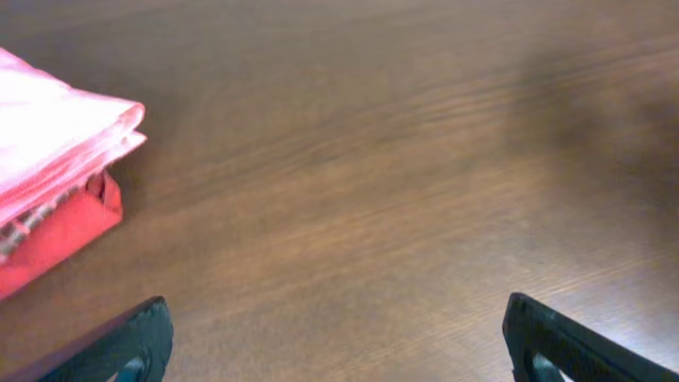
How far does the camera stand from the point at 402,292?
260mm

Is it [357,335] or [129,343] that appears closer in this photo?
[129,343]

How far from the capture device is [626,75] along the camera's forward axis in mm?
349

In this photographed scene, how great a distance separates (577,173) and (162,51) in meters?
0.434

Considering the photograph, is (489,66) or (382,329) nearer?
(382,329)

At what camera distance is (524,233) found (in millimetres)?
279

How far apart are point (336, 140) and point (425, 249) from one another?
0.415ft

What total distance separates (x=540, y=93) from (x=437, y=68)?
10.4 centimetres

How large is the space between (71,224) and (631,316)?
41.4cm

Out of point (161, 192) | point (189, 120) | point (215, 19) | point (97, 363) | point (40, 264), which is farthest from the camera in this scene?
point (215, 19)

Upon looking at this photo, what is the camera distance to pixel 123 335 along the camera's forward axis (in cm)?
7.4

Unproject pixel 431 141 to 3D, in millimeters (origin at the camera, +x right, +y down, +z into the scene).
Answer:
(84, -46, 318)

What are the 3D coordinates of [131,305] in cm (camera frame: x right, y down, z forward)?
(-15.8, 8.6, 25.8)

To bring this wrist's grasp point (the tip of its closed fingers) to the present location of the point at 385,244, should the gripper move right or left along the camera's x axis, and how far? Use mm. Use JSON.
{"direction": "right", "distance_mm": 37}

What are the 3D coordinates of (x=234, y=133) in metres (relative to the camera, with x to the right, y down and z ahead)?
(-0.100, -0.056, 0.325)

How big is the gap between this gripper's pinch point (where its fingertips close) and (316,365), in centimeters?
17.0

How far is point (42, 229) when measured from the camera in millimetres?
240

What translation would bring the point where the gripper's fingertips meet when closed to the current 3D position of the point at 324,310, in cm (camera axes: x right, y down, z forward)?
(-1.1, 5.4, 16.0)

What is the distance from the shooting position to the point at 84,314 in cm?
25.6

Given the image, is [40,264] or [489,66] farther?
[489,66]

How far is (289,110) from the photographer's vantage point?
0.336 meters

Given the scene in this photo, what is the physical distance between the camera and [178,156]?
31.5 cm

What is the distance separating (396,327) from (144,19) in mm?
429

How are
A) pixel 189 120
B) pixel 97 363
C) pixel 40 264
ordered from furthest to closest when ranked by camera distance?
pixel 189 120 → pixel 40 264 → pixel 97 363

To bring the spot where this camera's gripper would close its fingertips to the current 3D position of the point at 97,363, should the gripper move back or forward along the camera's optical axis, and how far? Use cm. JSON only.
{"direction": "back", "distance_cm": 2.8}

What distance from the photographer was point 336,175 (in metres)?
0.304

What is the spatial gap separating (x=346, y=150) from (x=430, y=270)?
0.127 metres
